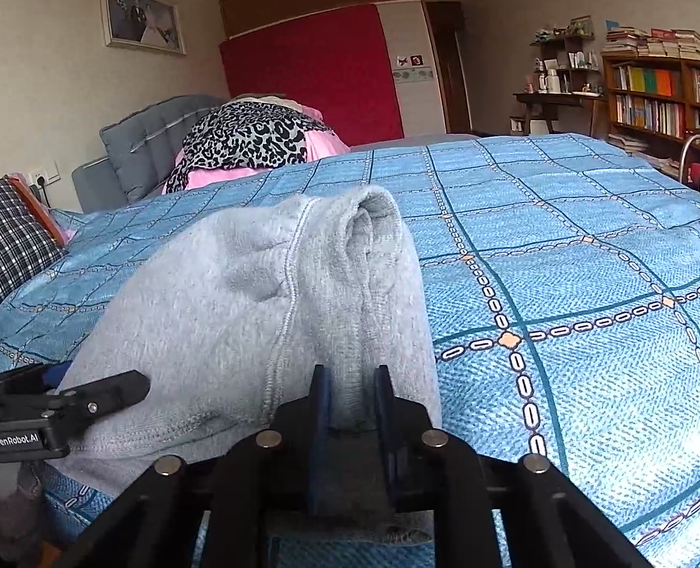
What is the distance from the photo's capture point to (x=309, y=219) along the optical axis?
19.6 cm

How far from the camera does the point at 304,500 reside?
6.1cm

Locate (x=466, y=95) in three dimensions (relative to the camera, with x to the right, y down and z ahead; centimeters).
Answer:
(208.0, -338.4, 496.6)

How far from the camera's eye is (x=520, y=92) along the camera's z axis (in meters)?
3.06

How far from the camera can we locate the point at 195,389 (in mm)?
148

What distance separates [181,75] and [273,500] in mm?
3120

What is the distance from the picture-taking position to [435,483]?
0.06 metres

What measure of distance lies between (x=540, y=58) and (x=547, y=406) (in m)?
3.82

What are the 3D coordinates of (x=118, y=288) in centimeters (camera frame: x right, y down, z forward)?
(-33.4, 0.4, 39.2)

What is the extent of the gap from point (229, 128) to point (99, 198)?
717 millimetres

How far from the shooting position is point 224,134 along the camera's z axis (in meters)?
1.18

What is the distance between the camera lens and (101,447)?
0.12 meters

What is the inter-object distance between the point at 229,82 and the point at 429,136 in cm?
244.9

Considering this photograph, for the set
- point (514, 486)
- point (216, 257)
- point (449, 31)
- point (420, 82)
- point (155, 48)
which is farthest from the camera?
point (449, 31)

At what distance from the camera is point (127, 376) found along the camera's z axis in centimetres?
14.7

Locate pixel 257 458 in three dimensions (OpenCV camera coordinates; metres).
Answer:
(-0.022, 0.041, 0.068)

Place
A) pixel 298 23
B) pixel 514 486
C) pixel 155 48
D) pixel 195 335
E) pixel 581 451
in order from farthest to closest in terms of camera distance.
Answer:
pixel 298 23, pixel 155 48, pixel 195 335, pixel 581 451, pixel 514 486

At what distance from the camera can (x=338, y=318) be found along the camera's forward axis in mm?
159

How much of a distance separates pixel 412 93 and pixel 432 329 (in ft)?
13.18

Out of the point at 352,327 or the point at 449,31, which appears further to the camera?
the point at 449,31

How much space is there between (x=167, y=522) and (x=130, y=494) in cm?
1.3

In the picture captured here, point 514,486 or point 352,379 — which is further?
point 352,379

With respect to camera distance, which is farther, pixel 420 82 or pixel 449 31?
pixel 449 31
